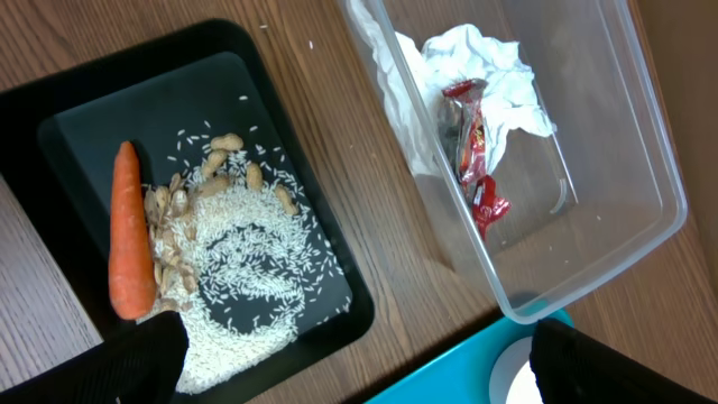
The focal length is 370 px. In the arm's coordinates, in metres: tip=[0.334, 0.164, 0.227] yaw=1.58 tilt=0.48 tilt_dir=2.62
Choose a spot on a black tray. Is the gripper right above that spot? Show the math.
Black tray: at (68, 213)
Going straight down, the gripper lands at: (291, 229)
Gap right in the picture ≈ -0.169 m
Gap up in the picture ≈ 0.015 m
Picture right, in the arm's axes = (cos(yaw), sin(yaw)) = (cos(1.58), sin(1.58)) = (-0.009, 1.000)
Picture up, in the arm's axes = (-sin(yaw), cos(yaw)) = (-1.000, -0.009)
Move = gap right × picture right + gap up × picture up = -0.169 × (-0.009, 1.000) + 0.015 × (-1.000, -0.009) = (-0.013, -0.169) m
Target = tip + move = (0.334, 0.164) + (-0.013, -0.169) = (0.321, -0.005) m
Length of the move = √((-0.013)² + (-0.169)²) = 0.169 m
Lined up (within 0.02 m)? 0.169 ≥ 0.02, so no
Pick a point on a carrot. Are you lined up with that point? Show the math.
Carrot: at (132, 287)
Going straight down, the gripper lands at: (291, 229)
Gap right in the picture ≈ -0.117 m
Gap up in the picture ≈ -0.039 m
Picture right, in the arm's axes = (cos(yaw), sin(yaw)) = (cos(1.58), sin(1.58)) = (-0.009, 1.000)
Picture up, in the arm's axes = (-sin(yaw), cos(yaw)) = (-1.000, -0.009)
Move = gap right × picture right + gap up × picture up = -0.117 × (-0.009, 1.000) + (-0.039) × (-1.000, -0.009) = (0.040, -0.117) m
Target = tip + move = (0.334, 0.164) + (0.040, -0.117) = (0.374, 0.047) m
Length of the move = √(0.040² + (-0.117)²) = 0.124 m
Lined up (within 0.02 m)? 0.124 ≥ 0.02, so no
